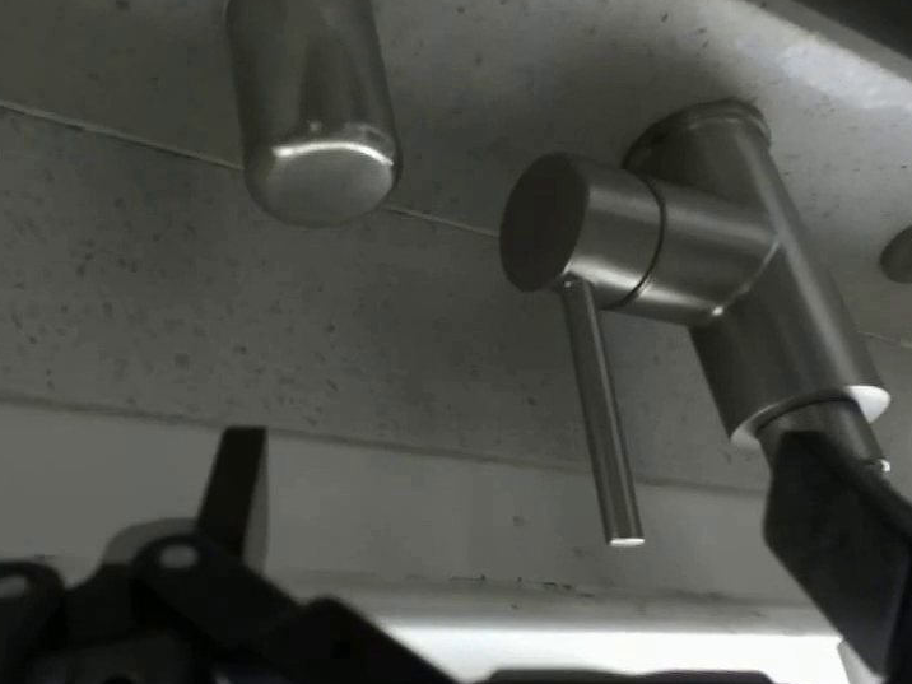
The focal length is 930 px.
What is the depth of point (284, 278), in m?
0.316
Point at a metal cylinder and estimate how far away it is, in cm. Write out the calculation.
Pixel: (305, 47)
Edge pixels: (235, 98), (384, 73)
Apparent size = sqrt((384 - 235)^2 + (98 - 73)^2) = 151 px
Physical size: about 4.1 cm
Depth = focal length * physical size / apparent size = 930 * 4.1 / 151 = 25.3 cm
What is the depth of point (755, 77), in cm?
33.1
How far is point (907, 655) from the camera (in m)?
0.089
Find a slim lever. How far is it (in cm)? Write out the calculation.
Pixel: (599, 404)
Edge pixels: (574, 278), (626, 546)
Apparent size = sqrt((626 - 574)^2 + (546 - 278)^2) = 273 px
Physical size: about 8.1 cm
Depth = focal length * physical size / apparent size = 930 * 8.1 / 273 = 27.6 cm
